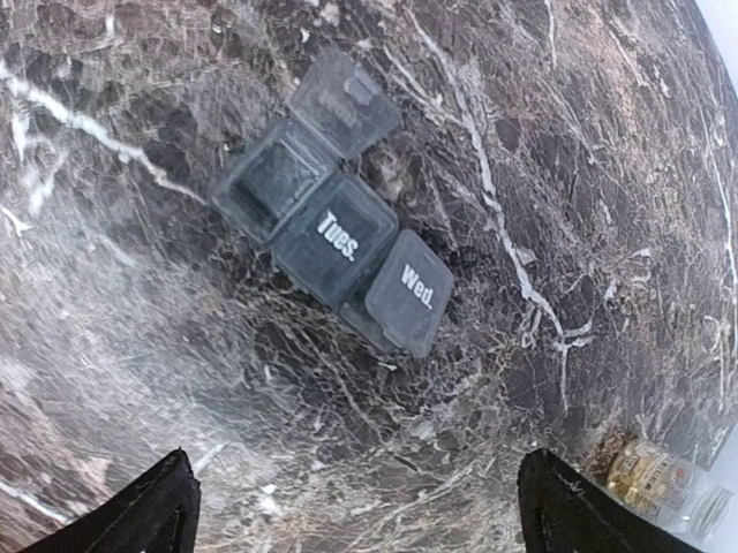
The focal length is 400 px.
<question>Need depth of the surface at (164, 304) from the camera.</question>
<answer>0.136 m</answer>
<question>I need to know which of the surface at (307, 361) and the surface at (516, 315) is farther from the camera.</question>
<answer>The surface at (516, 315)</answer>
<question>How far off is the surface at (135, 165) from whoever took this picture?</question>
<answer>0.126 m</answer>
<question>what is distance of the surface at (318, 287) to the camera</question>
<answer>0.129 m</answer>
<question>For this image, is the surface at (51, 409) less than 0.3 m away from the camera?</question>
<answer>Yes</answer>
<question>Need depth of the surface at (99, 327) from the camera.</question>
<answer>0.129 m</answer>
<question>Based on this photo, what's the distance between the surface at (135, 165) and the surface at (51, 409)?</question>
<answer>0.107 m</answer>
